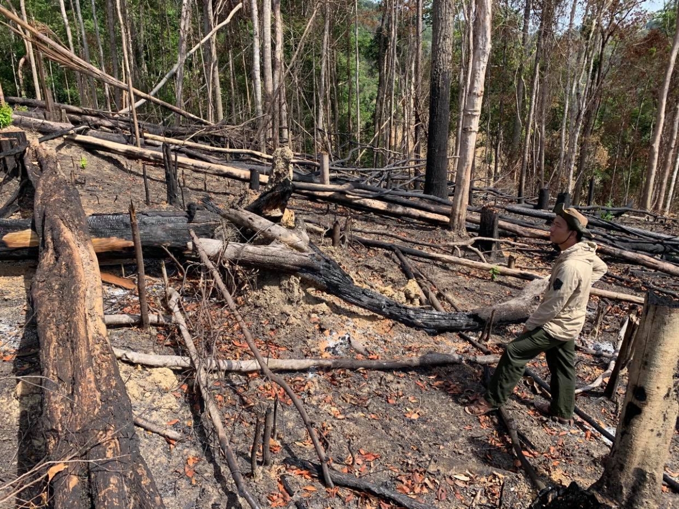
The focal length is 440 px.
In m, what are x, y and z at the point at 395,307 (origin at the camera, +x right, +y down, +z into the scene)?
(0.65, 0.62, 5.06)

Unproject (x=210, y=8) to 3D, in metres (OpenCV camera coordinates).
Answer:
(-4.44, -8.44, 14.98)

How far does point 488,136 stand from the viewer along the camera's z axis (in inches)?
941

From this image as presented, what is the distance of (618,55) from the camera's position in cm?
2017

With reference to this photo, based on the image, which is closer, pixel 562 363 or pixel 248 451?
pixel 248 451

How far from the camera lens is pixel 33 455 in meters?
2.76

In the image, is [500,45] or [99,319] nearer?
[99,319]

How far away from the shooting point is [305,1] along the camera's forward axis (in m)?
22.9

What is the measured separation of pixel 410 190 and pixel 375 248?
340cm

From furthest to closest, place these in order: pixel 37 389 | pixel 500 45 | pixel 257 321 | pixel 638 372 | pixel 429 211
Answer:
1. pixel 500 45
2. pixel 429 211
3. pixel 257 321
4. pixel 37 389
5. pixel 638 372

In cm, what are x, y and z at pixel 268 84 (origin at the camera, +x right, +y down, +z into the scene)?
(-224, -537, 1379)

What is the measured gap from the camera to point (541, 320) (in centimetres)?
367

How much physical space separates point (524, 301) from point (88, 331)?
188 inches

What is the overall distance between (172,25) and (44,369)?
101 feet

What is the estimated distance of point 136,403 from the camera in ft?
11.0

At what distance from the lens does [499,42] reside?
2397 centimetres

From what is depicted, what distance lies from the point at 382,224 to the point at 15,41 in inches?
1022

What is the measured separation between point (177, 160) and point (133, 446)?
8.04m

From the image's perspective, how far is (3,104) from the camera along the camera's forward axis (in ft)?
30.1

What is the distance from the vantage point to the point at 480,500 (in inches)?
124

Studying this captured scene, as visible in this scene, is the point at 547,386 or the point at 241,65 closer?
the point at 547,386

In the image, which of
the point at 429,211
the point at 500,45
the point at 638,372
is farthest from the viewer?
the point at 500,45

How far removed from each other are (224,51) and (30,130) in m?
18.7
